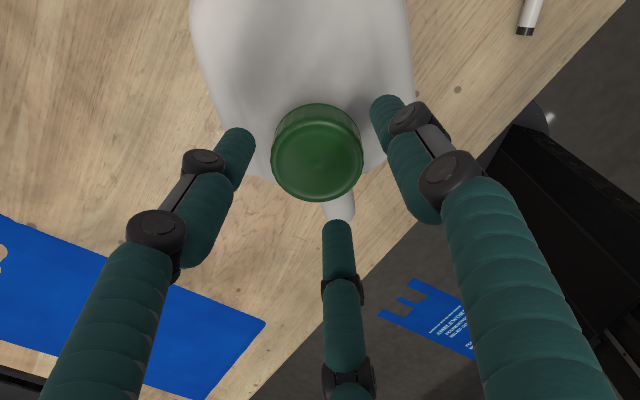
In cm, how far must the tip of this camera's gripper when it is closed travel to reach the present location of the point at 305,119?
2.8

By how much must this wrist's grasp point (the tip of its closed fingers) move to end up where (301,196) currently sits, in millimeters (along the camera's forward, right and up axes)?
(22, -10, -8)

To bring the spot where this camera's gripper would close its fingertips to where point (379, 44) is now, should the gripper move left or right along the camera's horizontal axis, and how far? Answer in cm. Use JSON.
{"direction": "right", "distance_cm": 3.2}

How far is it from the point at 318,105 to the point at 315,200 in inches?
1.90

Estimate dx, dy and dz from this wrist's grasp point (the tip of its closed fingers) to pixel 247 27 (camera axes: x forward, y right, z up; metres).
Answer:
(0.024, -0.038, 0.080)

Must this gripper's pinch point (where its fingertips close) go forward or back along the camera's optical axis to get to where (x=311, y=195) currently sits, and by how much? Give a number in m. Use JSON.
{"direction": "forward", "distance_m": 0.022}

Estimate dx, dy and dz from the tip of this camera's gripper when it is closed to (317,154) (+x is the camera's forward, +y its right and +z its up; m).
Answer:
(0.010, -0.002, 0.012)

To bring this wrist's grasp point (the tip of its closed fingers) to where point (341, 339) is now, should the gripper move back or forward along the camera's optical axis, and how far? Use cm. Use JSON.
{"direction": "back", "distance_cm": 3.5}

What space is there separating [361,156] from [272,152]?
0.043m

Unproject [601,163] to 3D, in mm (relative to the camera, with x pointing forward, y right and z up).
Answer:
(1450, 1120, 145)

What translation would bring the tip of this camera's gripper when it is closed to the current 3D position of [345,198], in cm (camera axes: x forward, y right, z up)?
(7.5, 1.7, -0.9)

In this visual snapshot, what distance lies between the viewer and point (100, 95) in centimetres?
44.8

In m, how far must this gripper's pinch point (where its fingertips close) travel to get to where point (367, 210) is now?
0.379

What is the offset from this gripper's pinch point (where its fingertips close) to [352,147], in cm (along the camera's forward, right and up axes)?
(0.8, 1.5, 1.5)

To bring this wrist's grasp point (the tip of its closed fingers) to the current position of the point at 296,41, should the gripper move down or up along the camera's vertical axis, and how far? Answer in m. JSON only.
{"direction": "up", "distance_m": 0.072}

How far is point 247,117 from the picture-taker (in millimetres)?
209

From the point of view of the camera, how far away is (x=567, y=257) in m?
0.799

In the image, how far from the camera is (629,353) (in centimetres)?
63.4

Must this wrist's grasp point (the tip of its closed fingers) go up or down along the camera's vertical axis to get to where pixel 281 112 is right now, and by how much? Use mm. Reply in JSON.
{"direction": "up", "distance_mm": 37}

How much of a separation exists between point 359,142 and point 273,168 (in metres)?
0.044
